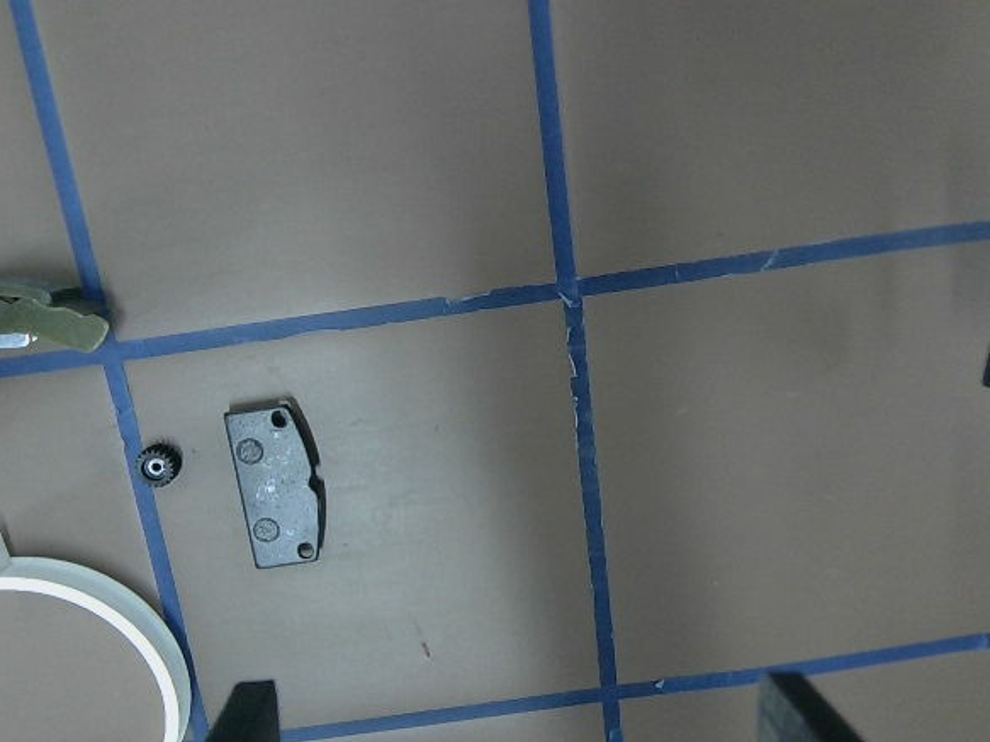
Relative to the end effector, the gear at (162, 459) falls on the left.
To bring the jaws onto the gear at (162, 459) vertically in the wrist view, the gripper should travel 0.3 centimeters up.
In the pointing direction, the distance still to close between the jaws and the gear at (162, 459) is 25.2 centimeters.
